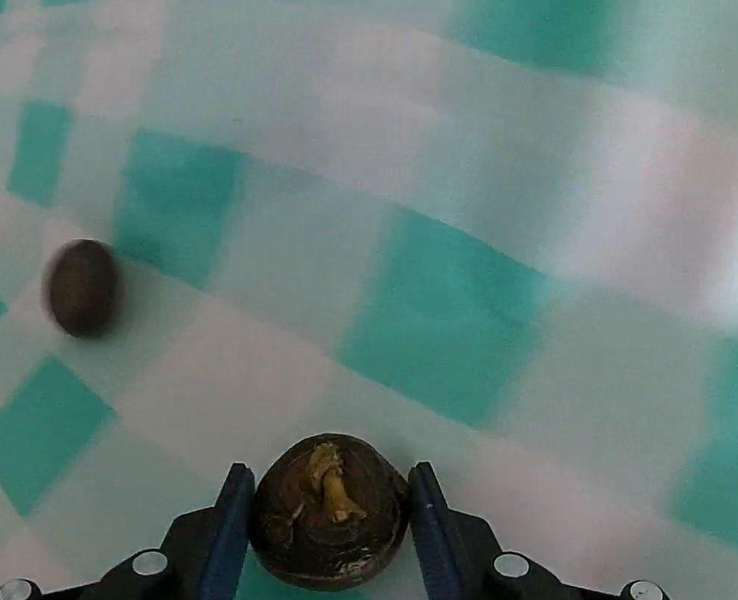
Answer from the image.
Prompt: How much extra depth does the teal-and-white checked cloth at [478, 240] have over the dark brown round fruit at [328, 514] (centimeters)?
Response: 4.1 centimeters

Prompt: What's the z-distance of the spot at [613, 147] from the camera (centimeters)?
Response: 10.7 centimeters

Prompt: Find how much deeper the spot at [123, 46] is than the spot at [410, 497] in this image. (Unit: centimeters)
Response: 5.0 centimeters

